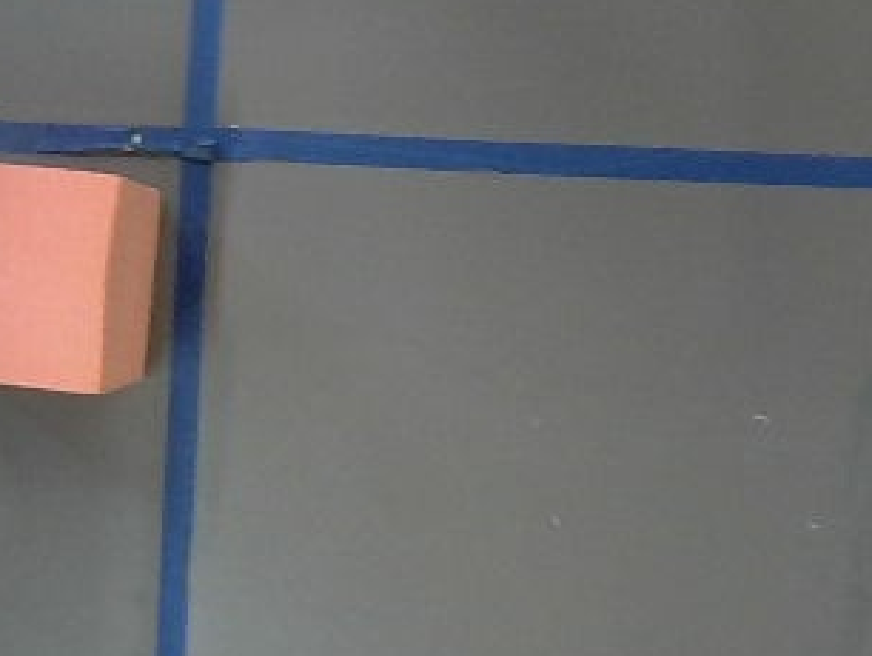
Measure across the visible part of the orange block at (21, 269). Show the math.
Actual size ≈ 5.9 cm
Opposite edges: (11, 383), (31, 167)
Size in pixels = √((31 - 11)² + (383 - 167)²) = 217 px
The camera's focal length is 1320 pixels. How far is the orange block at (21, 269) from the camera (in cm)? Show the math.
Distance from the camera = focal length · actual size / size in pixels = 1320 · 5.9 / 217 = 35.9 cm
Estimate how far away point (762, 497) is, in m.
0.423
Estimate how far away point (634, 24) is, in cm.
41.2
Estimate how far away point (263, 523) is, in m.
0.426
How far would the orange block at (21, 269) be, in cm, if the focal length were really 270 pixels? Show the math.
Distance from the camera = focal length · actual size / size in pixels = 270 · 5.9 / 217 = 7.3 cm
